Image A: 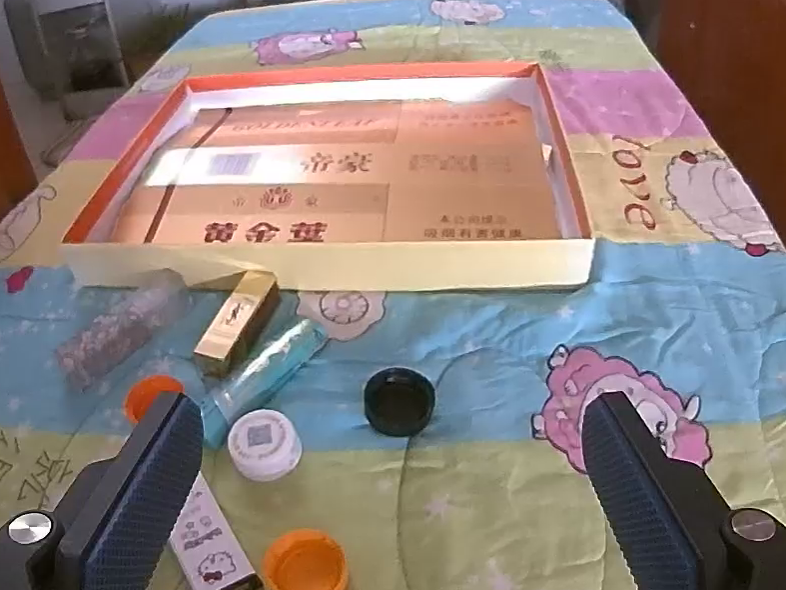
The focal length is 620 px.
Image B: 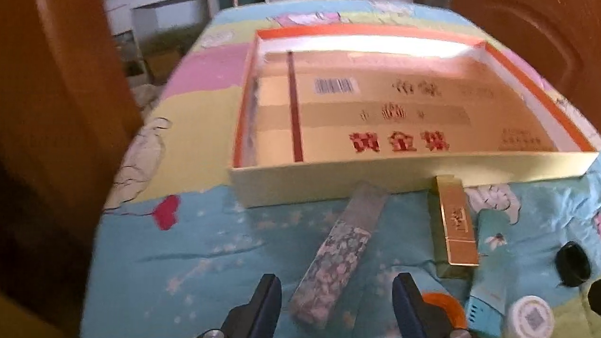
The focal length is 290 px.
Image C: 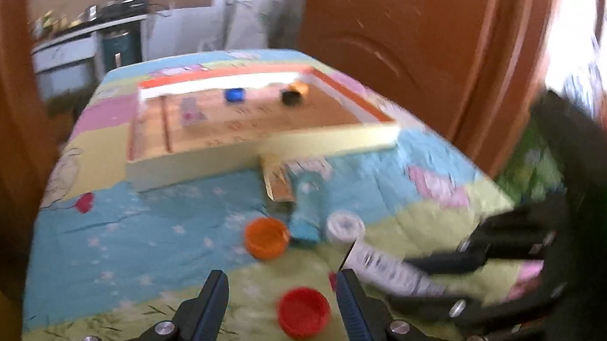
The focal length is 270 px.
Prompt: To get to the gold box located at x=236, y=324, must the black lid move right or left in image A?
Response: Left

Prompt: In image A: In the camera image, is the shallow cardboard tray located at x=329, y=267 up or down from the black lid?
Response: Up

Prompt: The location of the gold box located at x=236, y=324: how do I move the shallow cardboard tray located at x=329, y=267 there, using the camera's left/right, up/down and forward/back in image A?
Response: Left 4.3 centimetres, down 2.7 centimetres, back 2.5 centimetres

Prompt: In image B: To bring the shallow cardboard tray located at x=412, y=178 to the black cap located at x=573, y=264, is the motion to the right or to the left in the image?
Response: Right

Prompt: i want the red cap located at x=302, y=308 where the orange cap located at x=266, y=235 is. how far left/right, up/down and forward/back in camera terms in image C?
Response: Left 2.4 centimetres, up 4.0 centimetres, forward 3.4 centimetres

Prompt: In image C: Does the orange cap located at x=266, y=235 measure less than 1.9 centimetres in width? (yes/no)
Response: No

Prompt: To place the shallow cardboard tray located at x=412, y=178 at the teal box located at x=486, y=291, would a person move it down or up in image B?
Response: Down

